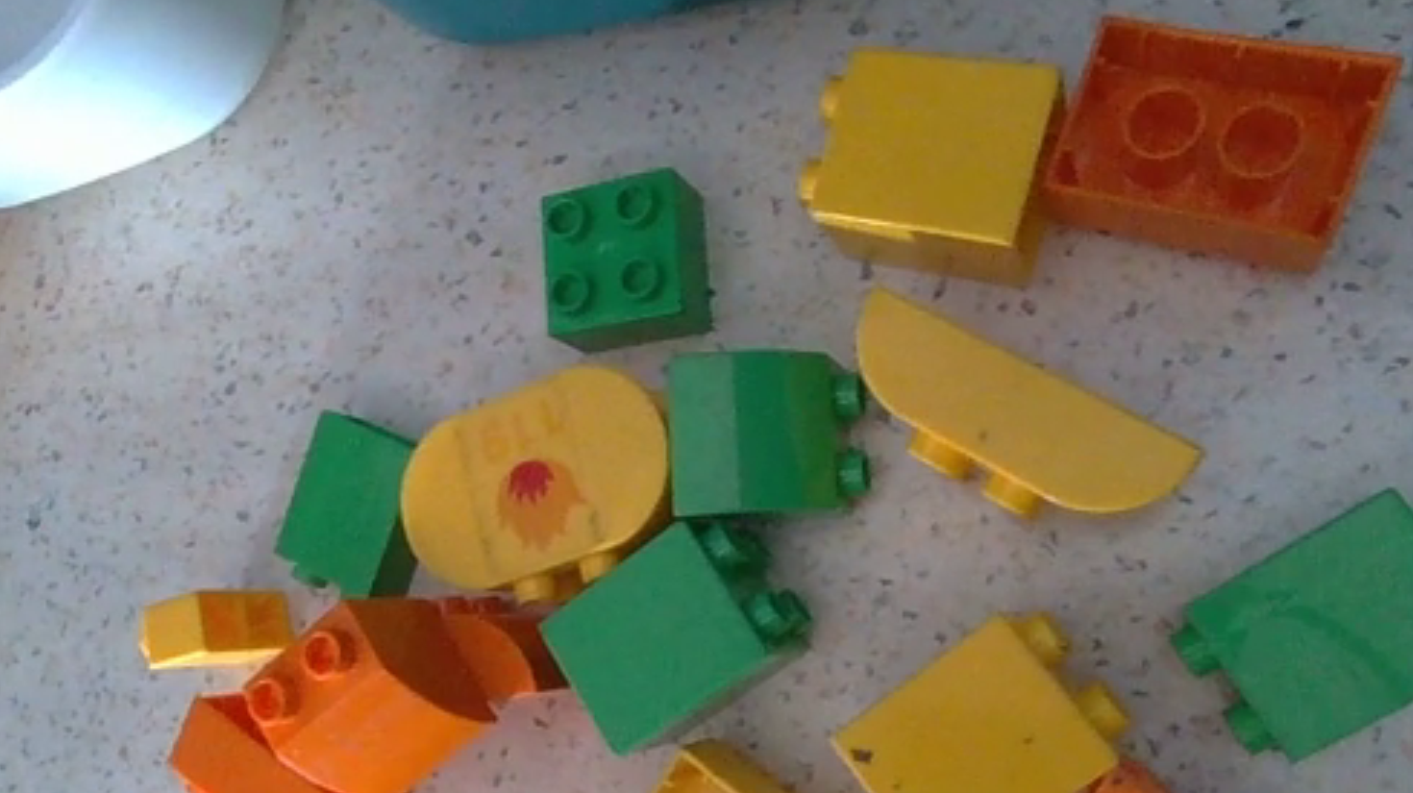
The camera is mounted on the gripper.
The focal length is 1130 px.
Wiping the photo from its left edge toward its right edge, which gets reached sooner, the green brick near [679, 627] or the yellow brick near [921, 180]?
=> The green brick.
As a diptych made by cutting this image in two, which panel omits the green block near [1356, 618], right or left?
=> Left.
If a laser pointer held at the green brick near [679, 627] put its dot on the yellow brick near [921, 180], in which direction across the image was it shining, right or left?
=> Right.
